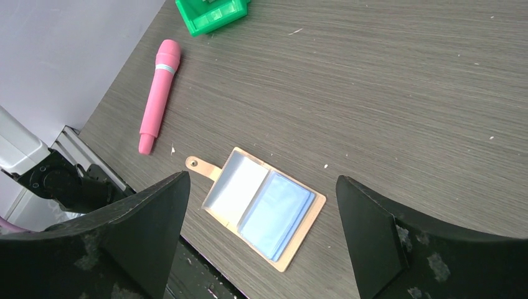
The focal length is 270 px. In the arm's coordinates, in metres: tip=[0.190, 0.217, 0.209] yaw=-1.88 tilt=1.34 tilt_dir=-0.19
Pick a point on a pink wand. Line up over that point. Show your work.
Pink wand: pixel (159, 93)
Spot straight below the gripper: (341, 228)
Offset right in the image ≈ -0.303 m
Offset up in the image ≈ 0.260 m
Image right, in the arm's axes = (cos(yaw), sin(yaw)) = (cos(-1.88), sin(-1.88)) = (-0.304, -0.953)
Image up, in the arm's axes = (-sin(yaw), cos(yaw)) = (0.953, -0.304)
Move = offset right × image right + offset up × image up = -0.303 × (-0.304, -0.953) + 0.260 × (0.953, -0.304) = (0.340, 0.210) m
Goal = tip + move = (0.190, 0.217) + (0.340, 0.210) = (0.530, 0.427) m
Length of the move = √(0.340² + 0.210²) = 0.400 m
Already lined up (within 0.02 m)? 0.400 ≥ 0.02, so no
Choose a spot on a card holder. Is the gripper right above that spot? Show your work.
Card holder: pixel (264, 202)
Spot straight below the gripper: (341, 228)
Offset right in the image ≈ -0.092 m
Offset up in the image ≈ 0.038 m
Image right, in the arm's axes = (cos(yaw), sin(yaw)) = (cos(-1.88), sin(-1.88)) = (-0.304, -0.953)
Image up, in the arm's axes = (-sin(yaw), cos(yaw)) = (0.953, -0.304)
Move = offset right × image right + offset up × image up = -0.092 × (-0.304, -0.953) + 0.038 × (0.953, -0.304) = (0.064, 0.076) m
Goal = tip + move = (0.190, 0.217) + (0.064, 0.076) = (0.254, 0.293) m
Length of the move = √(0.064² + 0.076²) = 0.099 m
Lined up (within 0.02 m)? 0.099 ≥ 0.02, so no
